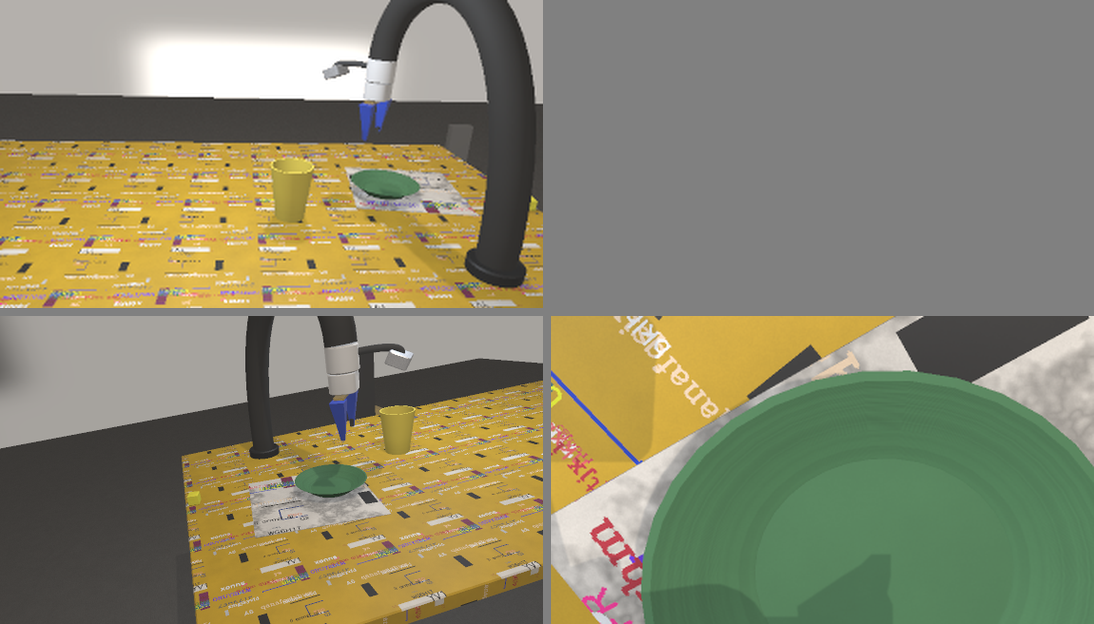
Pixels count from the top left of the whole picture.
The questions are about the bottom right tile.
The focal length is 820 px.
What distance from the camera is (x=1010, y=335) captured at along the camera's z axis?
0.26 m

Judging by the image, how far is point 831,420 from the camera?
0.26 meters

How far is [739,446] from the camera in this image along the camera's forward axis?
255 millimetres

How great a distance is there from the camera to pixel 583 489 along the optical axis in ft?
0.94
